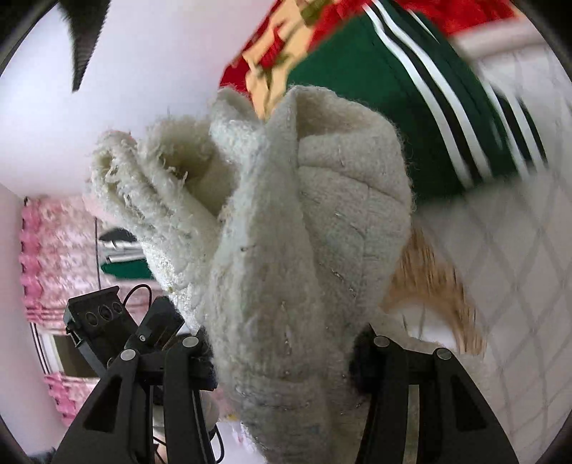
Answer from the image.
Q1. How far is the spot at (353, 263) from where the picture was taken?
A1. roughly 8.0 centimeters

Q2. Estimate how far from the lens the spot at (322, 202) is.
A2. roughly 8.1 centimeters

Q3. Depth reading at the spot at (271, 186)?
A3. roughly 7.2 centimeters

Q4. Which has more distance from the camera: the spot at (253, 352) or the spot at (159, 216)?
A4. the spot at (159, 216)

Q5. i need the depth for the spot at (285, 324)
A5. roughly 6.4 centimeters

